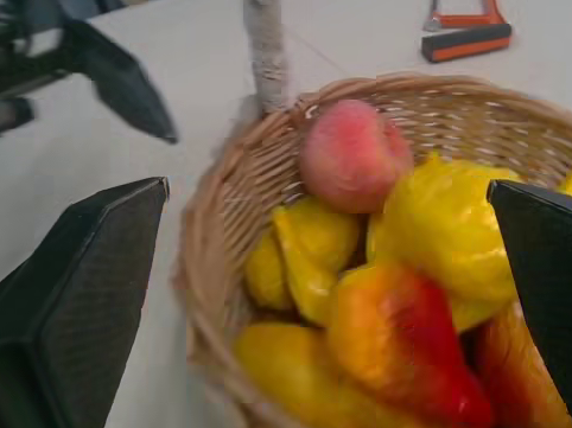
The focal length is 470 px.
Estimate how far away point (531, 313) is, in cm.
8.6
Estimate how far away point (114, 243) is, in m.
0.074
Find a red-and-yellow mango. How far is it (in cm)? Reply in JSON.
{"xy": [396, 330], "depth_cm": 16.4}
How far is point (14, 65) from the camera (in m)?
0.181
